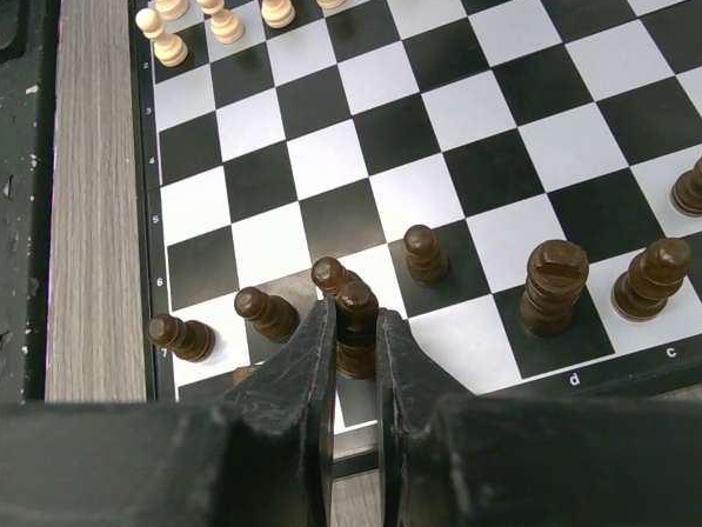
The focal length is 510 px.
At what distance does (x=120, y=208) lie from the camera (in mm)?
265

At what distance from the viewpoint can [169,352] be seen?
0.21 m

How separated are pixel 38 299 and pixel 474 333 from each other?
218mm

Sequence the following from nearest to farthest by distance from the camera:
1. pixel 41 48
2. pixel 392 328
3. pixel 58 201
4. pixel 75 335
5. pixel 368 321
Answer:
pixel 392 328
pixel 368 321
pixel 75 335
pixel 58 201
pixel 41 48

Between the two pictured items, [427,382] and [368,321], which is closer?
[427,382]

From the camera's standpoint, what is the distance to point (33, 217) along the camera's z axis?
0.28 m

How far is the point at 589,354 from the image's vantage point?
0.17m

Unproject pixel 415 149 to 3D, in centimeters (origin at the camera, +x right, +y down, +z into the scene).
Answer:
(2.7, -4.7, 21.1)

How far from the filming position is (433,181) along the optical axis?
20.4 centimetres

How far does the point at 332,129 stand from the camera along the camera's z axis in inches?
8.89

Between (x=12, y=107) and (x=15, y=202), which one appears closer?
(x=15, y=202)

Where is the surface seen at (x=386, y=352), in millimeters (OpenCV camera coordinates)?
(7, 18, 106)

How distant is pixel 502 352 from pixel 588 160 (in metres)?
0.08

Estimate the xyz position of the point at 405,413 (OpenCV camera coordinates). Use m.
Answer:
(0.008, 0.022, 0.073)

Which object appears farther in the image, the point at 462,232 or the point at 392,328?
the point at 462,232

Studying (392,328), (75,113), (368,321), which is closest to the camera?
(392,328)

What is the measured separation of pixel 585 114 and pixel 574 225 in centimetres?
4.8

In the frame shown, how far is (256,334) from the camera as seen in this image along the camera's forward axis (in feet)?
0.66

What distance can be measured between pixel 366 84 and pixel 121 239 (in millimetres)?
143

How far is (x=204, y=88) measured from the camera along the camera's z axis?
0.840 feet

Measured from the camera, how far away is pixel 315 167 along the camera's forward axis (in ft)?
0.72

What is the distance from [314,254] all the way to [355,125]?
62mm

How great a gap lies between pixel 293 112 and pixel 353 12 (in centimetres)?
6.1
